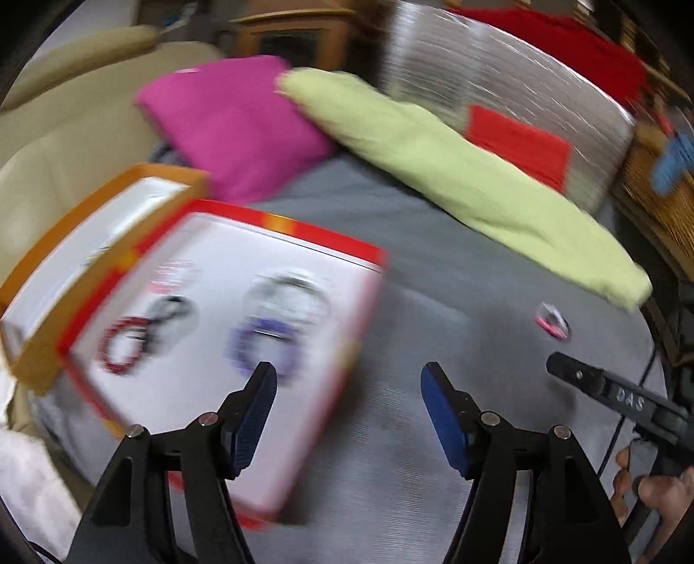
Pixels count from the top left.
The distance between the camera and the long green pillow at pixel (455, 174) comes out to 359 mm.
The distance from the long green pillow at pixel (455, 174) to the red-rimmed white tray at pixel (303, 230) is 260 mm.
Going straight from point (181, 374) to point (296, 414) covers 99 mm.
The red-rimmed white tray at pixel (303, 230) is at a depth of 279 mm.
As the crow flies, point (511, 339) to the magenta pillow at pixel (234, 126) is 475 mm.
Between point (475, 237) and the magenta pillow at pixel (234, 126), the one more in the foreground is the magenta pillow at pixel (234, 126).
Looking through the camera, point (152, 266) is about 244 mm away.
